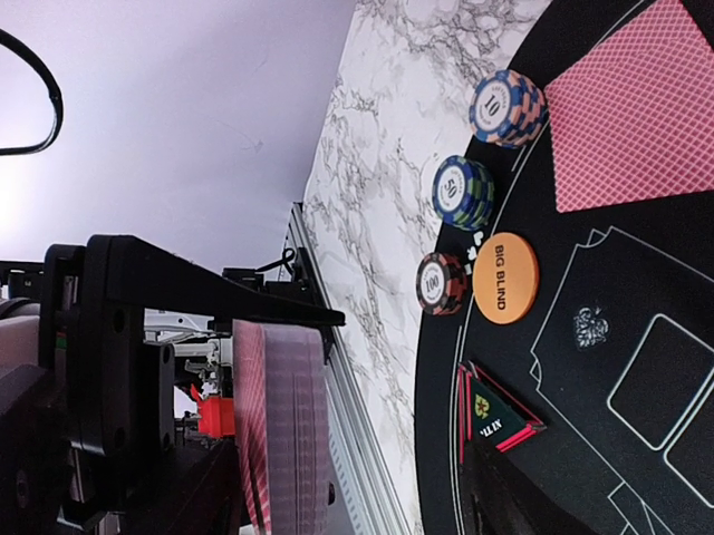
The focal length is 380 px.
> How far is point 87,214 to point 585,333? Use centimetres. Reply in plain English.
approx 77.5 cm
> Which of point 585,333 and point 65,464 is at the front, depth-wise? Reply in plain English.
It looks like point 65,464 is nearer.
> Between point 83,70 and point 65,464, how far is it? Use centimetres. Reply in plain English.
I get 60.7 cm.
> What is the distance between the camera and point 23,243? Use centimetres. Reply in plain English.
Around 61.7 cm.
